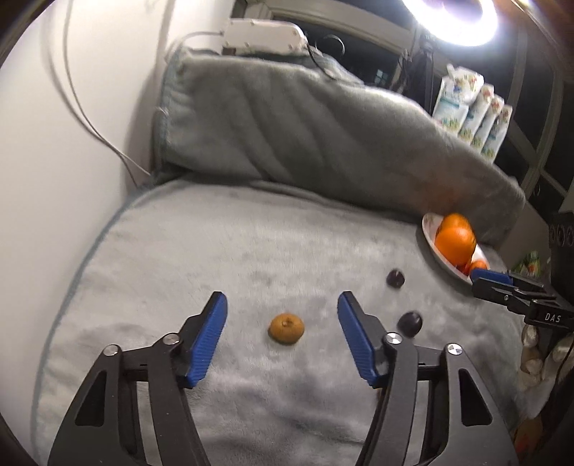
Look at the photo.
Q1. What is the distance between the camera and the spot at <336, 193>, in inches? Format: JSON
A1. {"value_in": 13}

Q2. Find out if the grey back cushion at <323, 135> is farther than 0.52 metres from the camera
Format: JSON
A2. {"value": false}

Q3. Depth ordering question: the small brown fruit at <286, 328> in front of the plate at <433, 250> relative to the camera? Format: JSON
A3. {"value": true}

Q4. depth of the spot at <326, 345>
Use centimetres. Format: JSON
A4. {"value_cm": 17}

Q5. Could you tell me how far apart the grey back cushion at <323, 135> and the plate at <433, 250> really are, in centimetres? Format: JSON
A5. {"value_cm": 24}

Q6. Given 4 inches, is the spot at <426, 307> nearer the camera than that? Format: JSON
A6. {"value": false}

